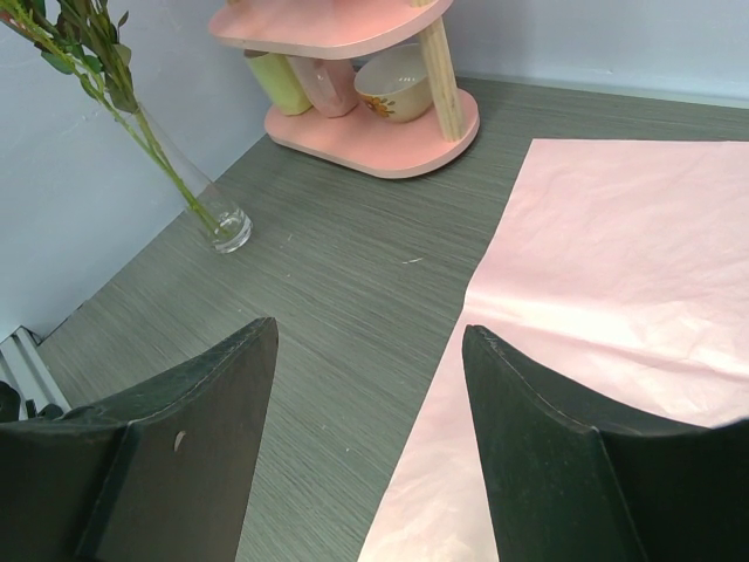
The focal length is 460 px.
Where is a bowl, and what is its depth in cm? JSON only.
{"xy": [391, 82], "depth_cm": 58.5}
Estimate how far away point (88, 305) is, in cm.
67.7
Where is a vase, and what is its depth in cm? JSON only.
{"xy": [222, 221], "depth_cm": 62.0}
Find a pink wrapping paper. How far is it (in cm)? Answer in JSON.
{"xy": [612, 274], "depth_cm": 41.9}
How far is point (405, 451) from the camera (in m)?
0.388
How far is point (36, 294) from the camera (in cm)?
69.7
